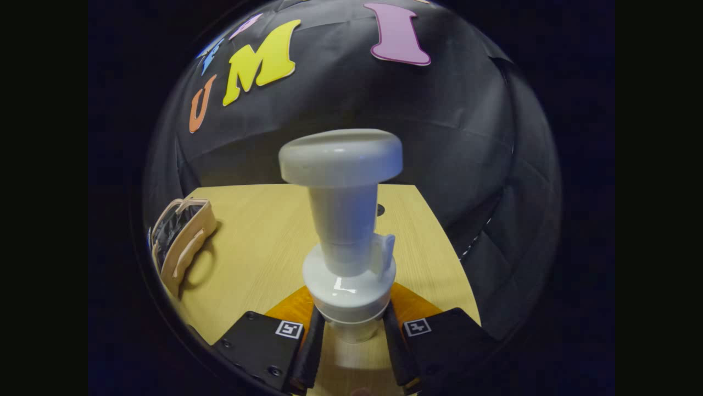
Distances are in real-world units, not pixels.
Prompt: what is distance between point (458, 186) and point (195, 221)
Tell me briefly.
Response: Straight line: 81.0 centimeters.

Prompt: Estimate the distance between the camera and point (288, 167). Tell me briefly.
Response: Its depth is about 5.2 centimeters.

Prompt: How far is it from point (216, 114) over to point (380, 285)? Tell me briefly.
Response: That's roughly 81.2 centimeters.

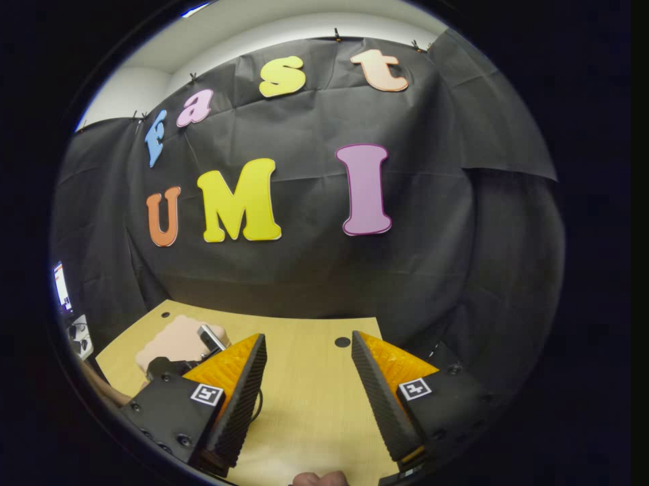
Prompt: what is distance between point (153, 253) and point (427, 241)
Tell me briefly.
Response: Straight line: 127.0 centimeters.

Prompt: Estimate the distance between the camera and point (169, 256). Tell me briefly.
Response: Its depth is about 87.9 centimeters.

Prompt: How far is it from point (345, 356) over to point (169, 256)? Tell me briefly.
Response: That's roughly 93.1 centimeters.

